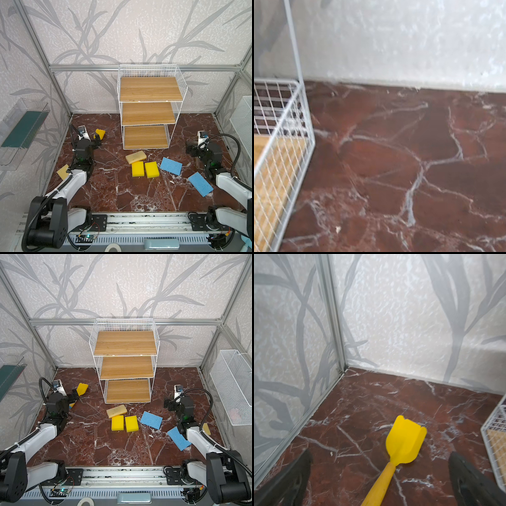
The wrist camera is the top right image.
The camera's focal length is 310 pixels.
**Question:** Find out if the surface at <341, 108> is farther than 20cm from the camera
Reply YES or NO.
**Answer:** YES.

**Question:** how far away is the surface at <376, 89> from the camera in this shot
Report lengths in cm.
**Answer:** 46.5

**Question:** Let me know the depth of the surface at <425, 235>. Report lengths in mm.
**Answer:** 286

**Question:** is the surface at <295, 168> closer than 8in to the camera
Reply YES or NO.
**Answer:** NO.

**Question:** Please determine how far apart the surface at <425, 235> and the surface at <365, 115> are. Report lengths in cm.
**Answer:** 18.5

